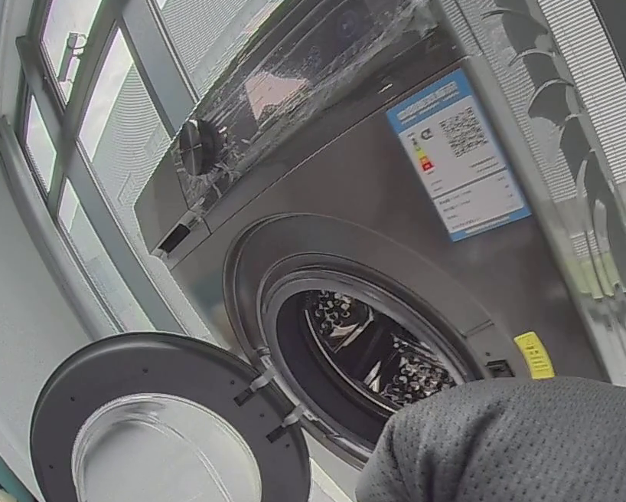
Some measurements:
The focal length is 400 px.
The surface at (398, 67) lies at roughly 25.4 centimetres from the camera.
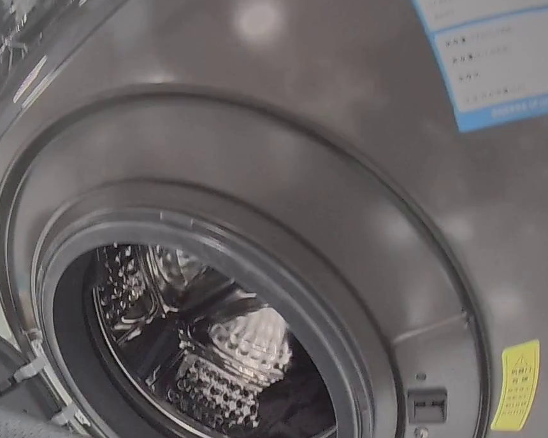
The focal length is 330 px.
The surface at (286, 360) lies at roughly 55.0 centimetres from the camera.
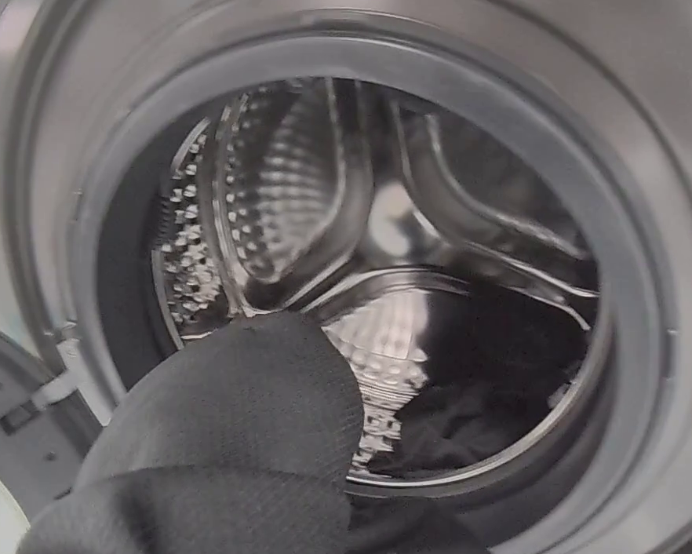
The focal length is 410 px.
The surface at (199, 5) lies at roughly 14.0 centimetres from the camera.
